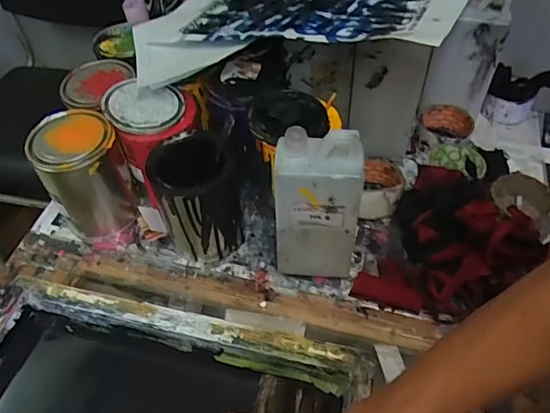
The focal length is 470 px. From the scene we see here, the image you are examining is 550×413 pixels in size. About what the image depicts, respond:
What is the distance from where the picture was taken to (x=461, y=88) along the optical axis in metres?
0.763

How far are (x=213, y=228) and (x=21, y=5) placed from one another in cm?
74.9

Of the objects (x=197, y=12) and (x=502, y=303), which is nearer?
(x=502, y=303)

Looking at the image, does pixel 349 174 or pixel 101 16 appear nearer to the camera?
pixel 349 174

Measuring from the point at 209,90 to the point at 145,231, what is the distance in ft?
0.717

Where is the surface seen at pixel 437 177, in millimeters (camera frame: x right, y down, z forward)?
(227, -40, 661)

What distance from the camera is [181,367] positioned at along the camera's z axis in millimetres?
548

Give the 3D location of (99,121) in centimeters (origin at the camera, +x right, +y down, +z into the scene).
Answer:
(-22.6, -10.9, 60.8)

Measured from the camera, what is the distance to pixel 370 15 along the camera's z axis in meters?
0.592

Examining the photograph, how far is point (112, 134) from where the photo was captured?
600 millimetres

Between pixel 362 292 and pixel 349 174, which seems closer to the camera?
pixel 349 174

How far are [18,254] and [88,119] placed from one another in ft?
0.710

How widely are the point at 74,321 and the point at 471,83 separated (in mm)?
674

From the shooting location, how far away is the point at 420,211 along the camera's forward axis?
26.16 inches

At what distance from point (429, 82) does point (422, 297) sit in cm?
36.4

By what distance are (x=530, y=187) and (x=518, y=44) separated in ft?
1.625

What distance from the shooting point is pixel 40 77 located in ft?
3.541

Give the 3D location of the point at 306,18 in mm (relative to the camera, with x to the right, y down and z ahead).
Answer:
(40, -239, 603)

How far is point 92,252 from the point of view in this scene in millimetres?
659

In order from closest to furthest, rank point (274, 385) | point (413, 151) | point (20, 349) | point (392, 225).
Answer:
1. point (274, 385)
2. point (20, 349)
3. point (392, 225)
4. point (413, 151)

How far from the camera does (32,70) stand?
110.6cm

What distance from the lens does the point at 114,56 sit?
69.7 centimetres

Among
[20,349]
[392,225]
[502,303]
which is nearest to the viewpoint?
[502,303]
